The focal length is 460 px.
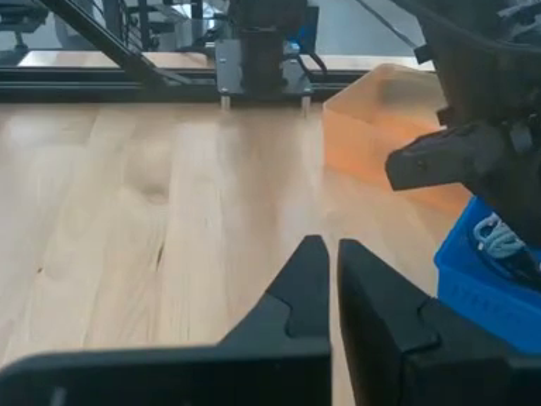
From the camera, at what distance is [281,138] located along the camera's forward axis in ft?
1.798

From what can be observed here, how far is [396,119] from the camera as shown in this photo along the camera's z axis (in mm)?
592

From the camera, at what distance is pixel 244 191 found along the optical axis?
0.458 meters

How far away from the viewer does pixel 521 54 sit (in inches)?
8.80

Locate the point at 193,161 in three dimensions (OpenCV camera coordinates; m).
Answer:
(-0.081, -0.045, 0.497)

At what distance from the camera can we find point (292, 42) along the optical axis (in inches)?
23.51

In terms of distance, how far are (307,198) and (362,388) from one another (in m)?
0.372

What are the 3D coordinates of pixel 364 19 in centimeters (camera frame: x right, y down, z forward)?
(80.8, -158.4, 385.9)

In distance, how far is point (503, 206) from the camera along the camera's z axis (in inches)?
10.89

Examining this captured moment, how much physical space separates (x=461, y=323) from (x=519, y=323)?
257 millimetres

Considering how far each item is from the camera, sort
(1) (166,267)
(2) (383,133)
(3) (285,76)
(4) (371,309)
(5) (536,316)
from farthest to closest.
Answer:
(3) (285,76) → (2) (383,133) → (1) (166,267) → (5) (536,316) → (4) (371,309)

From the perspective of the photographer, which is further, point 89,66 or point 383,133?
point 89,66

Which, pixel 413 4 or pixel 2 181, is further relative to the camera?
pixel 2 181

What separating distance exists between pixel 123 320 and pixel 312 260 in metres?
0.269

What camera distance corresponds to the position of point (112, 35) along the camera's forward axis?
563mm

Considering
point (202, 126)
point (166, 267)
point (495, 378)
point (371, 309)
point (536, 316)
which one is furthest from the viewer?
point (202, 126)

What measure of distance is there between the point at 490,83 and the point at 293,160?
281 millimetres

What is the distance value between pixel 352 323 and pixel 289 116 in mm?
526

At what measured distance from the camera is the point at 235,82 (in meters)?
0.607

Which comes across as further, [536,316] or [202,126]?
[202,126]

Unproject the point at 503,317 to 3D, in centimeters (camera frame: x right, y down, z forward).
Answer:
(14.9, 7.3, 28.5)

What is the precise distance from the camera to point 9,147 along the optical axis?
504mm

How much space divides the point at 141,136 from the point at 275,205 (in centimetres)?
19.4
